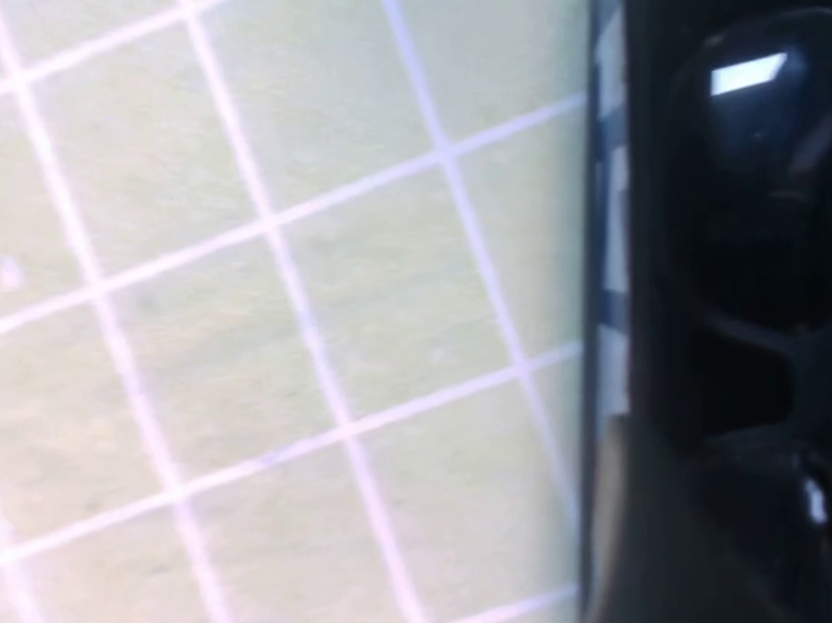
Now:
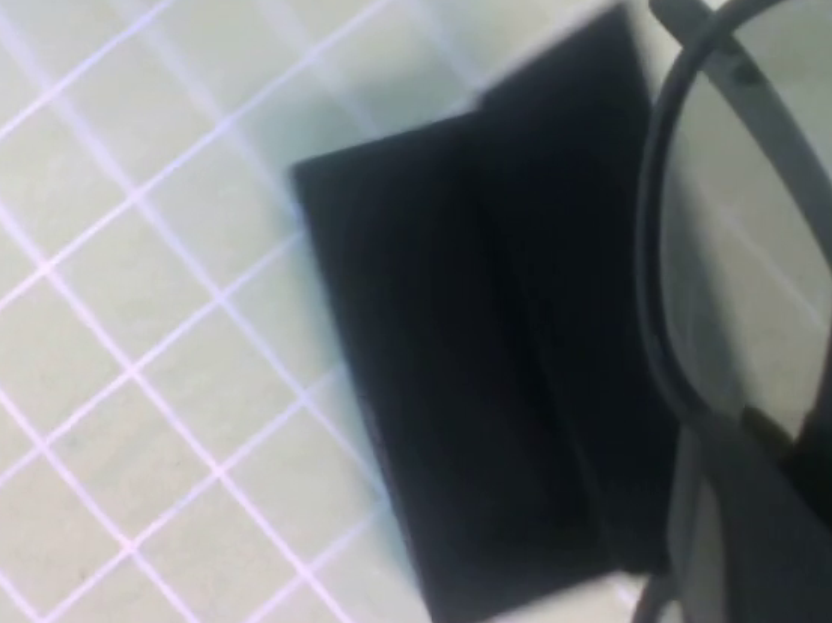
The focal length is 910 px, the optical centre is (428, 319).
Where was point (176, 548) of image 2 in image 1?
[245, 522]
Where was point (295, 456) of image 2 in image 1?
[474, 453]
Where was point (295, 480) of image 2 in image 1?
[460, 491]
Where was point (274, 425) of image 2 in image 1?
[459, 392]
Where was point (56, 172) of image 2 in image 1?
out of view
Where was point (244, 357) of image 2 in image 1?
[450, 267]
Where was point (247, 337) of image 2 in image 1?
[466, 237]
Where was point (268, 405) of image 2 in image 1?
[460, 357]
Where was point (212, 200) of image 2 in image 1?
out of view
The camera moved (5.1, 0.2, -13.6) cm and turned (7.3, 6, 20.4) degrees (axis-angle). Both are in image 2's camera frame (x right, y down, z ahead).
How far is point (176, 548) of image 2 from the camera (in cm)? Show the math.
In image 1: (245, 522)
Lens distortion: small
Without the rotation = (245, 522) rotated by (-7.3, -6, -20.4) degrees = (245, 725)
Shift in y = 725 - 548 = 177 px
Pixels from centre = 725 - 319 = 406 px
Depth = (focal length × move down - pixels from centre × move ahead) / shift = (910 × 0.2 - 406 × (-13.6)) / 177 = (182 - (-5521.6)) / 177 = 5703.6 / 177 = 32.2 cm
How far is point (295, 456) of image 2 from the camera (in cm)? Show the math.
In image 1: (474, 453)
Lens distortion: small
Without the rotation = (474, 453) rotated by (-7.3, -6, -20.4) degrees = (446, 563)
Shift in x = 446 - 295 = 151 px
Pixels from centre = 446 - 428 = 18 px
Depth = (focal length × move right - pixels from centre × move ahead) / shift = (910 × 5.1 - 18 × (-13.6)) / 151 = (4641 - (-244.8)) / 151 = 4885.8 / 151 = 32.4 cm
